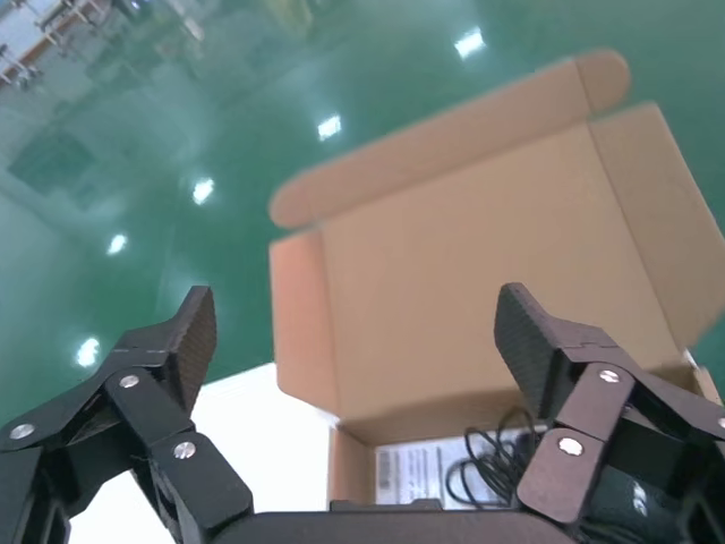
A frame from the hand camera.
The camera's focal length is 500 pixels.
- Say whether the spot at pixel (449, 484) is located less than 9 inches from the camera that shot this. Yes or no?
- No.
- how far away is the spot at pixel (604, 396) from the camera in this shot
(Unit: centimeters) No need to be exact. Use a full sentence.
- The camera sees the spot at pixel (604, 396) at a depth of 10 centimeters.
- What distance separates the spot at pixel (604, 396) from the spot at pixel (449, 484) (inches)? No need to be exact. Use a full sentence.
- Going straight from the spot at pixel (604, 396) to the spot at pixel (449, 484) covers 12 inches.
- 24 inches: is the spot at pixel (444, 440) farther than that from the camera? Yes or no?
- No.
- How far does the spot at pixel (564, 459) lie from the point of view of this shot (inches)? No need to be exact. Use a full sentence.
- The camera is separated from the spot at pixel (564, 459) by 3 inches.
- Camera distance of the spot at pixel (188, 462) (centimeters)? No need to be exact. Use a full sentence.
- The depth of the spot at pixel (188, 462) is 8 centimeters.
